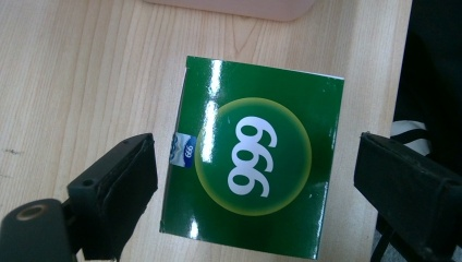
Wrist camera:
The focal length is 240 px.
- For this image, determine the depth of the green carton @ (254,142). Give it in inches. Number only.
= 4.4
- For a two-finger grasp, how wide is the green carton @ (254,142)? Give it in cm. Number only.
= 7.5
